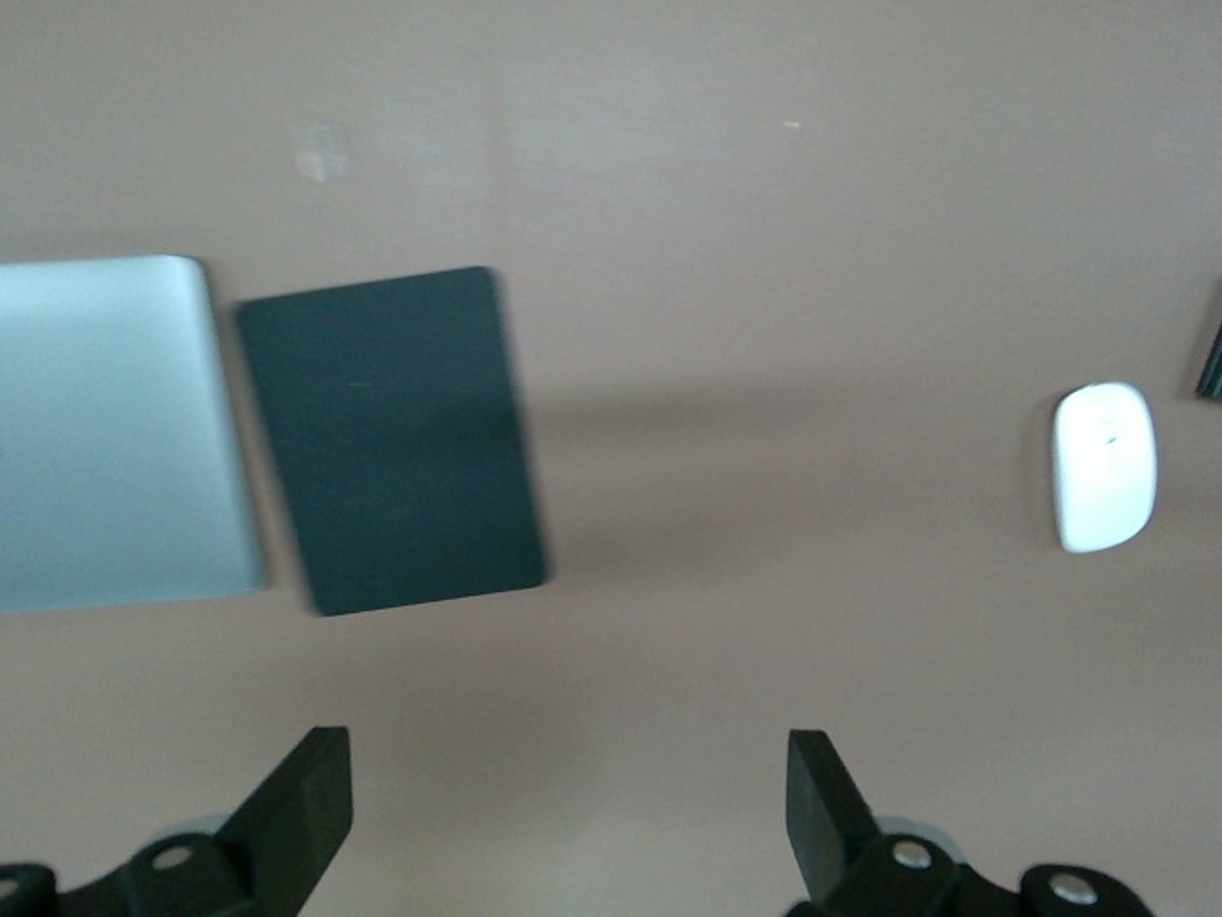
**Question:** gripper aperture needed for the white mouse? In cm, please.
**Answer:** Approximately 6.9 centimeters

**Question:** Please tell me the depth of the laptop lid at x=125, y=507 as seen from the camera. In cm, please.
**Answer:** Approximately 45.7 centimeters

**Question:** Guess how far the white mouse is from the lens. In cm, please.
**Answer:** Approximately 48.3 centimeters

